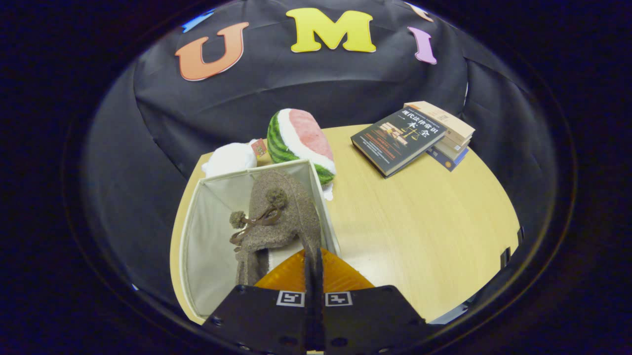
[request] Along the viewing direction, how far away is the open white box at (197, 236)? Round it. Spell it out.
[reply] Seventeen centimetres
[request] How far away does the pale wooden table at (419, 231) sit from the point where this was shot? Round it. Spell it out.
[reply] Twenty-eight centimetres
[request] What's the distance from my viewpoint to the white plush at (229, 159)? Round it. Spell it out.
[reply] Thirty-three centimetres
[request] In this image, which is closer: the surface at (193, 202) or the watermelon plush at (301, 140)?
[reply] The surface at (193, 202)
[request] The dark book at (397, 139) — depth? Round it. Spell it out.
[reply] Forty centimetres
[request] how much further back is the surface at (384, 116) compared to the surface at (291, 104)
Round it. Spell it out.
[reply] Twelve centimetres
[request] Can you tell how far the surface at (321, 134) is from the camera? Round it. Spell it out.
[reply] Thirty-seven centimetres
[request] Which is at a greater distance from the camera, the surface at (437, 193) or the surface at (414, 94)?
[reply] The surface at (414, 94)
